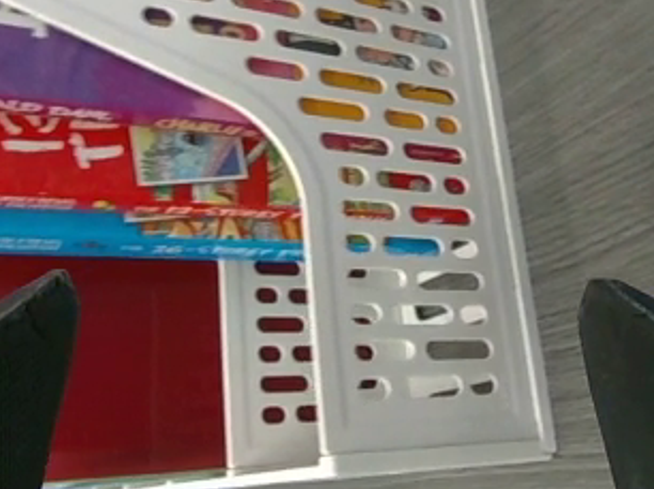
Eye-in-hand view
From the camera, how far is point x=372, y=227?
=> around 28.8 centimetres
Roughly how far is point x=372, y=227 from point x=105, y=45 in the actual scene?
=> around 10.5 centimetres
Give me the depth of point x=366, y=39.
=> around 30.8 centimetres
